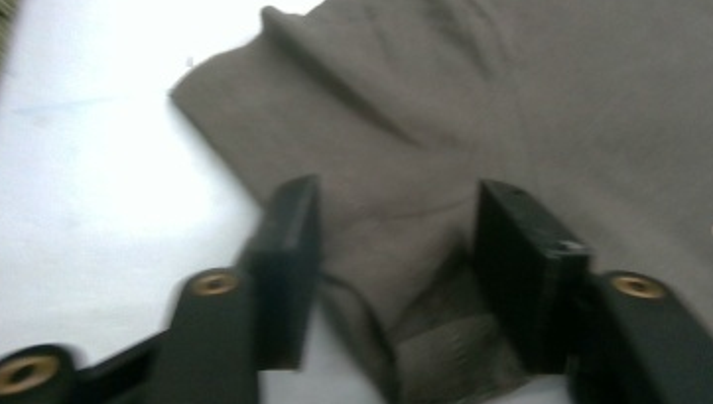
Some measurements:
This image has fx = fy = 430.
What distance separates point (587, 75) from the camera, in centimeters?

roughly 14.5 cm

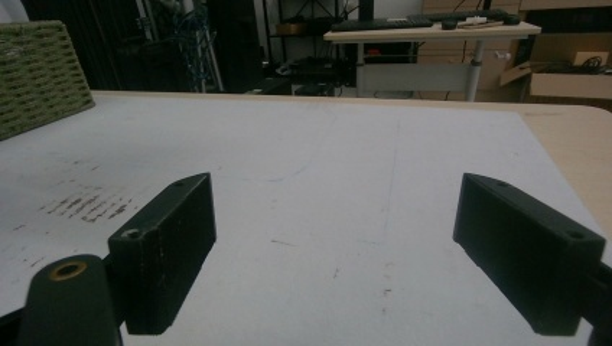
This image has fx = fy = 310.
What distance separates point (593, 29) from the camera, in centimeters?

roughly 184.1 cm

